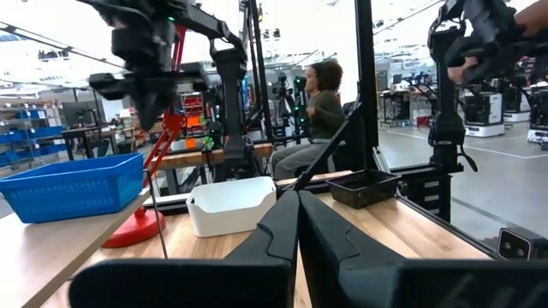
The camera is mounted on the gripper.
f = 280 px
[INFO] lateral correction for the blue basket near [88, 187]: left
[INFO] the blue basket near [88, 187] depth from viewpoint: 38.1 centimeters
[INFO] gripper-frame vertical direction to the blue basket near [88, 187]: down
